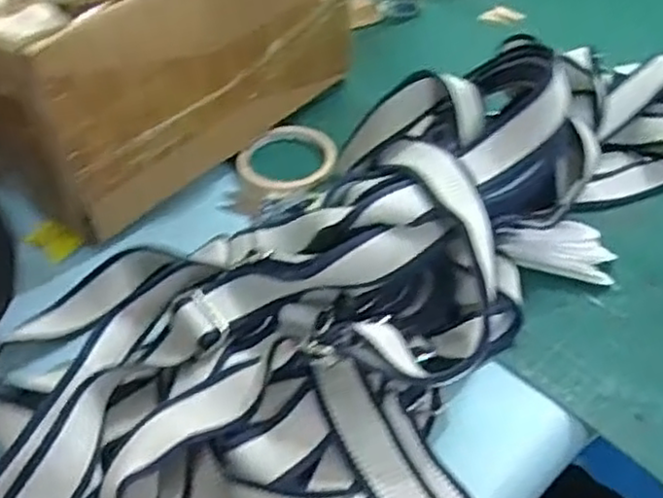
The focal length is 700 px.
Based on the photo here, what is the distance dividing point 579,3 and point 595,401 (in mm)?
841

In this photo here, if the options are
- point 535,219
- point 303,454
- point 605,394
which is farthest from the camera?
point 535,219

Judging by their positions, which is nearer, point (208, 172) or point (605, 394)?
point (605, 394)

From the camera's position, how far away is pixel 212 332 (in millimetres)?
474

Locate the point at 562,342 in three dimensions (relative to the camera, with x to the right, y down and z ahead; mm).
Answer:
(170, 69, 516)

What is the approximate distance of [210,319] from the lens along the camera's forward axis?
476 mm

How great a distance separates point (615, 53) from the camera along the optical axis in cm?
111.5

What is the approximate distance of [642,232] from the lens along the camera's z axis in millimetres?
594

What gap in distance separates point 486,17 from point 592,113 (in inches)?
12.30

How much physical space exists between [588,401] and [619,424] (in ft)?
0.080

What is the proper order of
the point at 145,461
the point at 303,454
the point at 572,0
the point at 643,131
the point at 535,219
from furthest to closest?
the point at 572,0 > the point at 643,131 > the point at 535,219 > the point at 303,454 > the point at 145,461

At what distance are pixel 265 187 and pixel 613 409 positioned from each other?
1.136 ft

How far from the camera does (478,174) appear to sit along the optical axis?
1.679 feet

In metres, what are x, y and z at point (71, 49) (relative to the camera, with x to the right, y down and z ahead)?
(-0.179, -0.138, 0.484)

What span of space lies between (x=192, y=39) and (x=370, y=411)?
321mm

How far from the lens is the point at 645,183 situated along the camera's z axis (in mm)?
630

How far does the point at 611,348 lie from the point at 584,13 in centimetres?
78.3

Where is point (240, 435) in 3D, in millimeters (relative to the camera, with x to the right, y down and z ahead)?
(-57, 117, 441)

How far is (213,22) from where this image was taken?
1.860 feet

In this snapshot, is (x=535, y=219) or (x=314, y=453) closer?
(x=314, y=453)

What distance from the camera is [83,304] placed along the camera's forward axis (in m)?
0.532

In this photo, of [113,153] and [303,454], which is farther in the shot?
[113,153]

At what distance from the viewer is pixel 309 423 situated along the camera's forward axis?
45.0 centimetres
